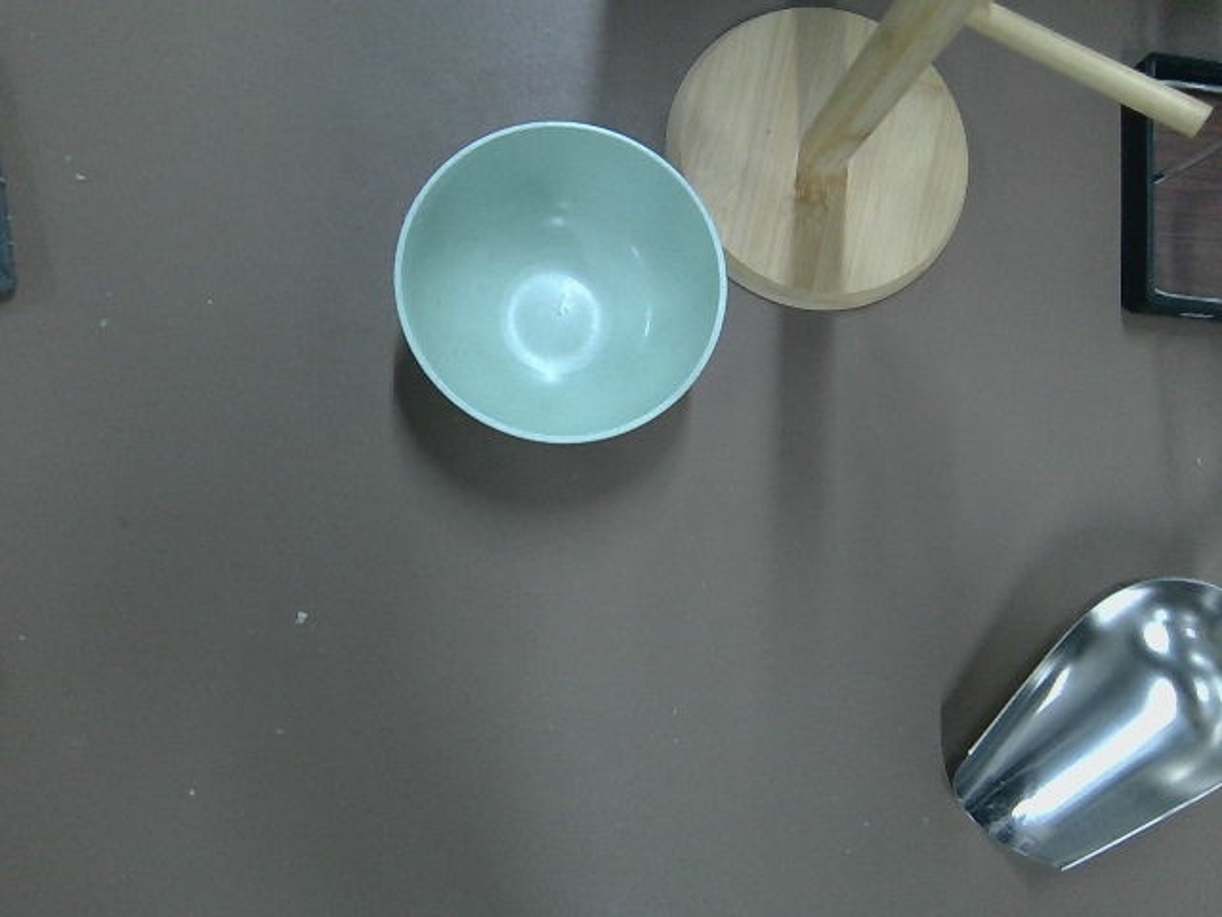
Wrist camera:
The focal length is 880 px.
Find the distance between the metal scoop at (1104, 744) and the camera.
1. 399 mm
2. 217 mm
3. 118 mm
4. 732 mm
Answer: 1.
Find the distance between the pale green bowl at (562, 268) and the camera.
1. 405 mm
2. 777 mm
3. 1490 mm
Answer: 1.
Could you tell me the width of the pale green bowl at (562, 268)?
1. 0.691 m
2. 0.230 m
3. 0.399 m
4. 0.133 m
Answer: 4.
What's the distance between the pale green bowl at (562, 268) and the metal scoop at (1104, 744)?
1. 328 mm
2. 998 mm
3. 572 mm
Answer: 1.
